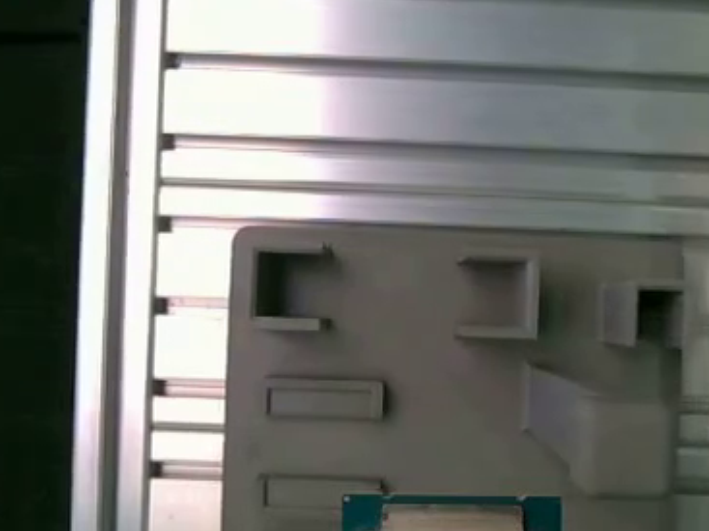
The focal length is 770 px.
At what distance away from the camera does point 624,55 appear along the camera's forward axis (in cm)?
37.1

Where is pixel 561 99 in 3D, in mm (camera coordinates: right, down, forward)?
(101, -81, 372)

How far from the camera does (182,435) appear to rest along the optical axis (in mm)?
374

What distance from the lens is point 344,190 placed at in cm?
37.8

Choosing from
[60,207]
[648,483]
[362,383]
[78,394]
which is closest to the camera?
[648,483]

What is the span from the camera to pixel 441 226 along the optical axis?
0.37m

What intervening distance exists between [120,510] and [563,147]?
0.28 metres

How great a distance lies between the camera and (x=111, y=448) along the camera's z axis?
37.7cm

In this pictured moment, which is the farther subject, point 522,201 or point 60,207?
point 60,207

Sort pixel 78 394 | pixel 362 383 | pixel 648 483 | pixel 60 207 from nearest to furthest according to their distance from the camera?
pixel 648 483 → pixel 362 383 → pixel 78 394 → pixel 60 207

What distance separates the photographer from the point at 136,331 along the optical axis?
1.238 feet

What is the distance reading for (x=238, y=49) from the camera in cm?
38.1

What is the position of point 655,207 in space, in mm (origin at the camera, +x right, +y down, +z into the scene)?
(148, -28, 368)

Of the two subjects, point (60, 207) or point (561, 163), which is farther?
point (60, 207)

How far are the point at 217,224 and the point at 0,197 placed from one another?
978 millimetres

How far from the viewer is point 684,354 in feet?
1.19

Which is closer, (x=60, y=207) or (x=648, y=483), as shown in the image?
(x=648, y=483)

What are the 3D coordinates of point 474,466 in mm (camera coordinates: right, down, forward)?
(57, 96, 360)

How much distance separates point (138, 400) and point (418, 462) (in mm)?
139

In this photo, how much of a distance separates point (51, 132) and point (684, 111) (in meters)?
1.07

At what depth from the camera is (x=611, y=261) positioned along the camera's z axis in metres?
0.36

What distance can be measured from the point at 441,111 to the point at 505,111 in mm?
31

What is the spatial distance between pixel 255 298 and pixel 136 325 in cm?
8.0
